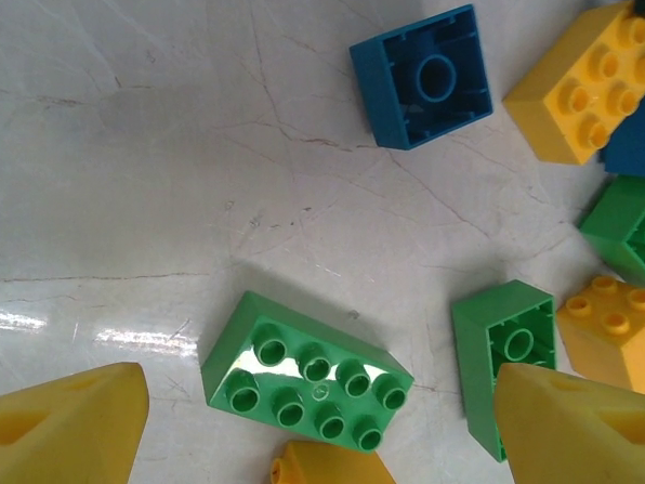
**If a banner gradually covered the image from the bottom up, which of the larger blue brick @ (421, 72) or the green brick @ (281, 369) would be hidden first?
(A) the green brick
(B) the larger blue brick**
(A)

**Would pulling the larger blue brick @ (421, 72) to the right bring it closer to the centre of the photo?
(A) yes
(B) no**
(B)

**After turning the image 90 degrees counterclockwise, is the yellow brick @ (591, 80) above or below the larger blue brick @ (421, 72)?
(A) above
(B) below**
(A)

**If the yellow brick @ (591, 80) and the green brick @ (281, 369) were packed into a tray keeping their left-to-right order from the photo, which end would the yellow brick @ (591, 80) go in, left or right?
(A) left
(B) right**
(B)

